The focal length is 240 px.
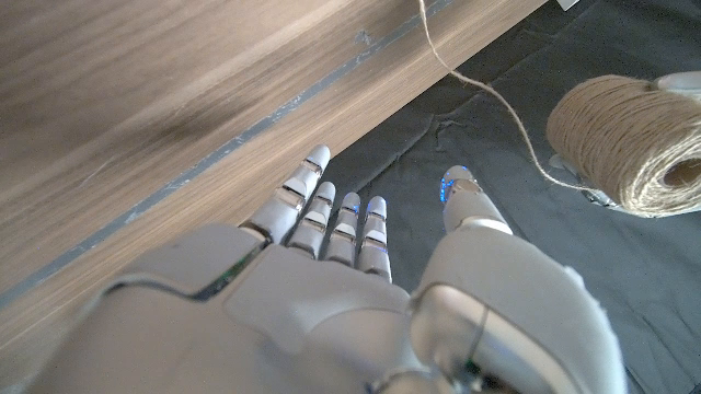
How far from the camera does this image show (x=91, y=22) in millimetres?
99

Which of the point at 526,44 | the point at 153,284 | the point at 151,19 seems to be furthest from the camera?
the point at 526,44

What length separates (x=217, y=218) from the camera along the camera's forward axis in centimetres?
36.7

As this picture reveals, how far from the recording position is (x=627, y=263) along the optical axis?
1.748 ft

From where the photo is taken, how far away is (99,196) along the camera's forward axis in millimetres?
178

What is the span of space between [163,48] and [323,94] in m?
0.163

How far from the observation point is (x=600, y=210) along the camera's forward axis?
53.8 centimetres

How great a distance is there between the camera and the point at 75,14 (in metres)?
0.094

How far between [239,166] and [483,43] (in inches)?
23.19

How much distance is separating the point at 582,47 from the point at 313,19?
77.8 centimetres

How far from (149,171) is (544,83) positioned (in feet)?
2.514

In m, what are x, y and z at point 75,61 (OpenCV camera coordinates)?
(-0.121, -0.058, 0.106)

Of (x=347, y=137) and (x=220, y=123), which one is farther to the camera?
(x=347, y=137)

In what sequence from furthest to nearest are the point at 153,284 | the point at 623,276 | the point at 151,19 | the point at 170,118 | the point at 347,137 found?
the point at 623,276
the point at 347,137
the point at 170,118
the point at 151,19
the point at 153,284

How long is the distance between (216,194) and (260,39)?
19.7 centimetres

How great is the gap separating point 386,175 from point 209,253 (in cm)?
46.2

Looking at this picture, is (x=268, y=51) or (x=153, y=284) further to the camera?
(x=268, y=51)

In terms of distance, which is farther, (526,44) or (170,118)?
(526,44)

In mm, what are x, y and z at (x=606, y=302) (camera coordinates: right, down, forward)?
(540, 193, 523)

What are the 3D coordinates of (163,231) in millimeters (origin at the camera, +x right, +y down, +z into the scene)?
(-227, 29, 290)

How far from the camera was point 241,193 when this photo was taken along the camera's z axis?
34.5 cm

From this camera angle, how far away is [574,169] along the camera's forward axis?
22.0cm

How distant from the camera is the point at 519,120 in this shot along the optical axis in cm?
55.0
